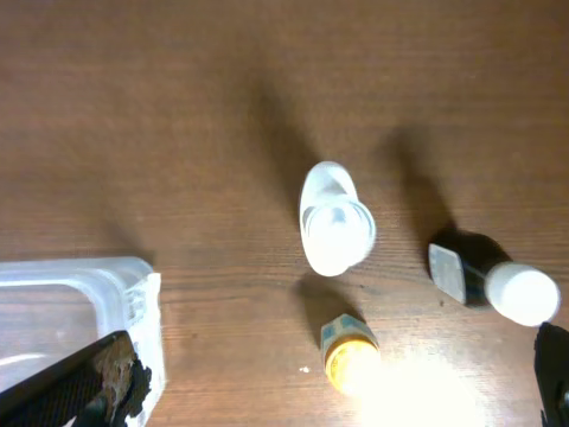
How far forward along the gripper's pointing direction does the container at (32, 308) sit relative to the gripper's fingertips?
Around 160 mm

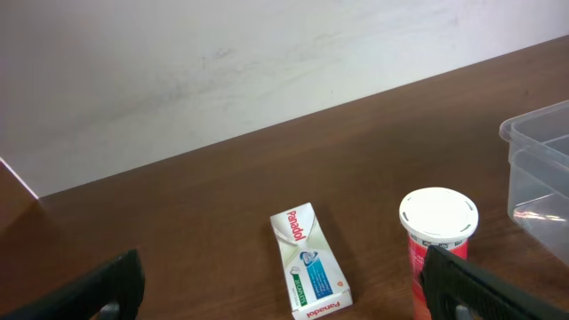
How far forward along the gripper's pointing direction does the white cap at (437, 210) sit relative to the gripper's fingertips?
Around 47 mm

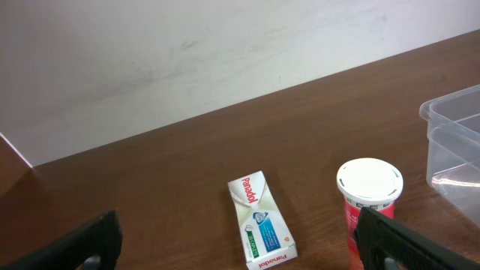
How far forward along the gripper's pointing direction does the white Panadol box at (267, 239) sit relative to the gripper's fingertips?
Around 106 mm

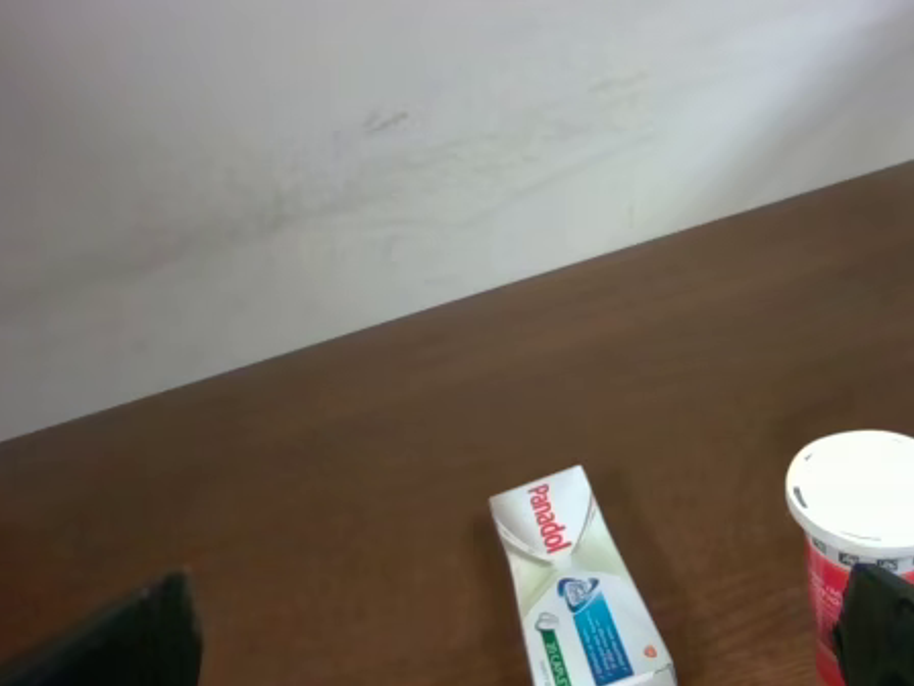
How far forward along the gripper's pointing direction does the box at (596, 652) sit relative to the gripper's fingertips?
Around 106 mm

